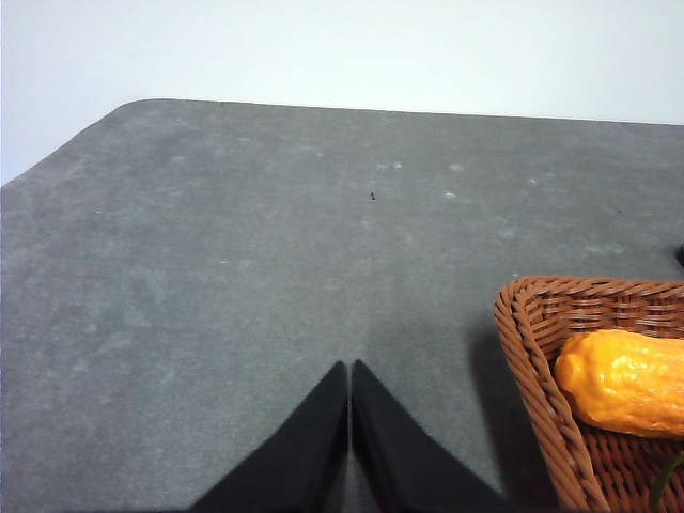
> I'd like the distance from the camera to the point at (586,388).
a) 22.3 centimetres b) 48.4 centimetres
a) 22.3 centimetres
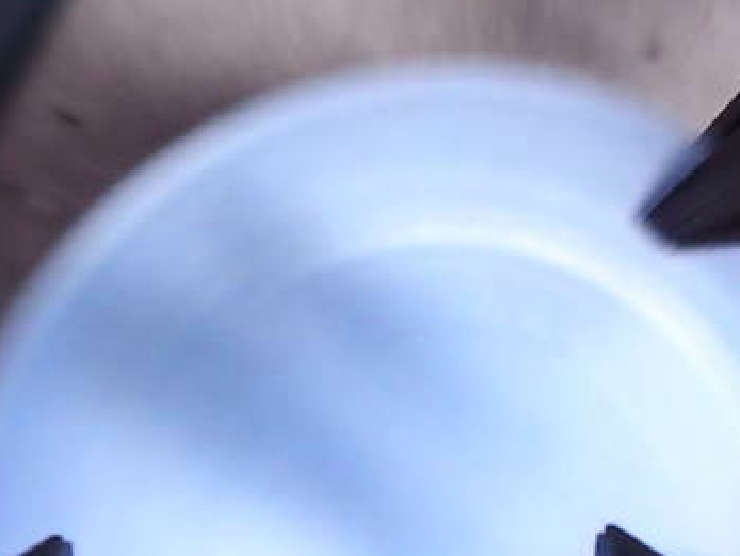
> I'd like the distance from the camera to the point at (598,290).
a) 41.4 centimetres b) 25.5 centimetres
b) 25.5 centimetres
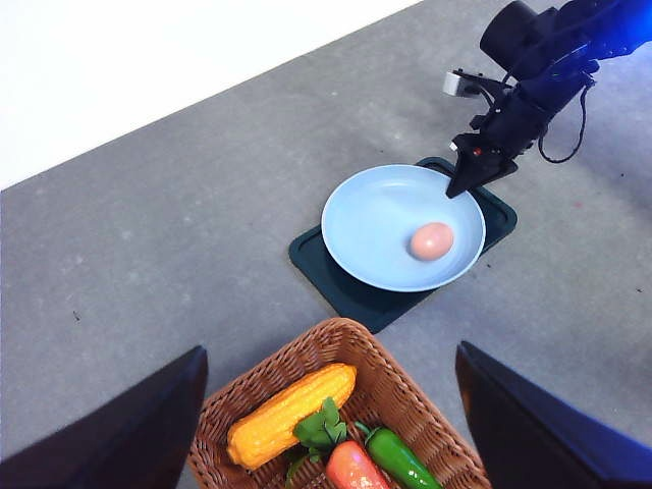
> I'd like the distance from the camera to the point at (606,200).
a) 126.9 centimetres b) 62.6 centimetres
b) 62.6 centimetres
